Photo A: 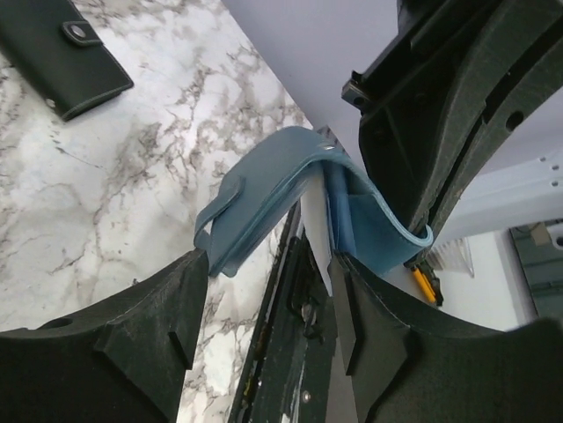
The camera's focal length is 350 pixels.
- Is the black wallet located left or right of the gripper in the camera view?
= left
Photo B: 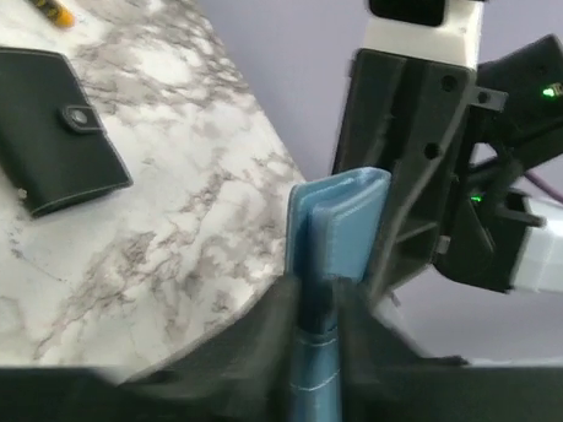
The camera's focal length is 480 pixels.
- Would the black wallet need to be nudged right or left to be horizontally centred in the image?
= right
